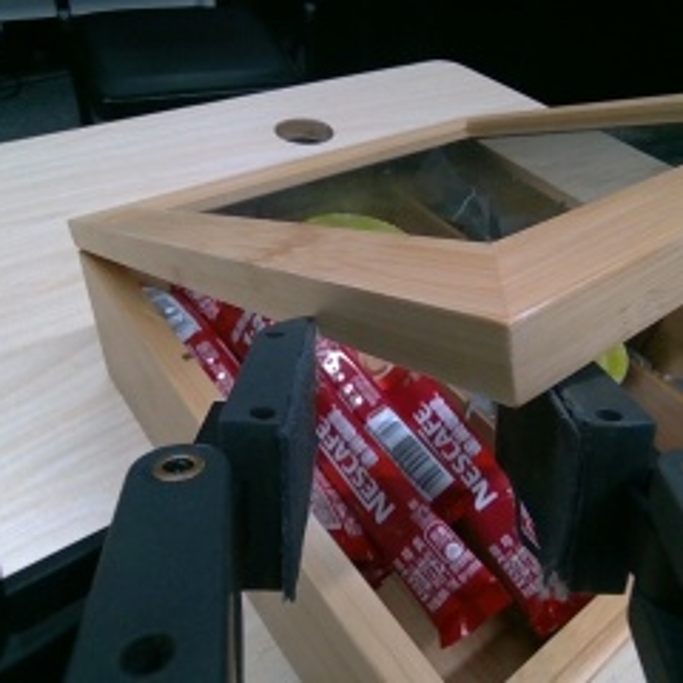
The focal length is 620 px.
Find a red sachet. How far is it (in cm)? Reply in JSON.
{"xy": [456, 590], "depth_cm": 17.9}
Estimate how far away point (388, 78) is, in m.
0.629
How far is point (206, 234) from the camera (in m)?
0.174
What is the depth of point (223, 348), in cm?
23.7
